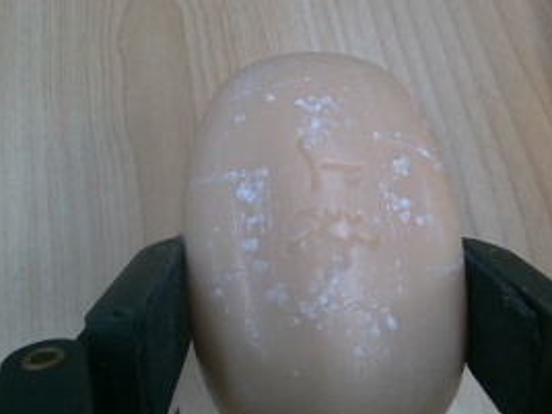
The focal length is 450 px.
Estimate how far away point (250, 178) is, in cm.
8.0
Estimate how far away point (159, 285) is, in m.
0.07
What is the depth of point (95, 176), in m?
0.14
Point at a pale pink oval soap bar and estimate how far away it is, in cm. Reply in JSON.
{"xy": [324, 242], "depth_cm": 7.5}
